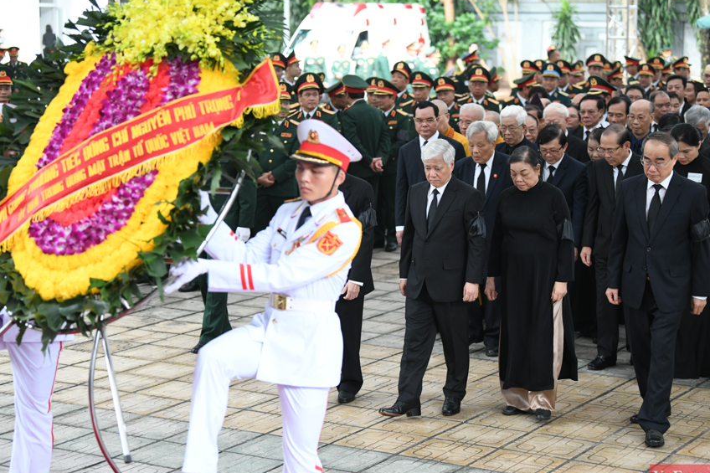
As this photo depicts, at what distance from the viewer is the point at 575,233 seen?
24.1ft

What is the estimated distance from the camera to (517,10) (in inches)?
1326

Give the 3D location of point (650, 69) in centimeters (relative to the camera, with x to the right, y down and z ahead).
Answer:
(517, -293, 1582)

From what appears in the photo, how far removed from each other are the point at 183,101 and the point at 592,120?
632cm

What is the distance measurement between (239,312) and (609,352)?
3.61m

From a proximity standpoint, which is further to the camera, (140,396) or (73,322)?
(140,396)

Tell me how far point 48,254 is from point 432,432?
2791mm

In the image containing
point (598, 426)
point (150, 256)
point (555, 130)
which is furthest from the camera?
point (555, 130)

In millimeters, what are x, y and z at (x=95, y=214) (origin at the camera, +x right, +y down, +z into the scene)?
(-1049, -88, 3682)

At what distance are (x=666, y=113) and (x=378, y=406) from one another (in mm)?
5390

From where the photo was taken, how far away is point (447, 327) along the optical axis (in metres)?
5.96

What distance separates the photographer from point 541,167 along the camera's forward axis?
20.2ft

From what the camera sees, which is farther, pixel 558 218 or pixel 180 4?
pixel 558 218

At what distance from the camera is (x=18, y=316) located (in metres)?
3.65

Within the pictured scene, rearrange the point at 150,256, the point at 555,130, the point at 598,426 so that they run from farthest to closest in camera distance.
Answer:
the point at 555,130, the point at 598,426, the point at 150,256

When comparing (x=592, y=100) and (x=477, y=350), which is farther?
(x=592, y=100)

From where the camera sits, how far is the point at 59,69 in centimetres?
414

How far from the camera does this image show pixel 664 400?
5.40 metres

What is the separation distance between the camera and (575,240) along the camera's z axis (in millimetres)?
7413

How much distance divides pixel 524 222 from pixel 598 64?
35.5 ft

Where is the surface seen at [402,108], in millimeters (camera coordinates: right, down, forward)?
(636, -1722, 12197)

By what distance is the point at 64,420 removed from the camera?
5802 mm

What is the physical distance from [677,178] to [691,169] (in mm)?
1272
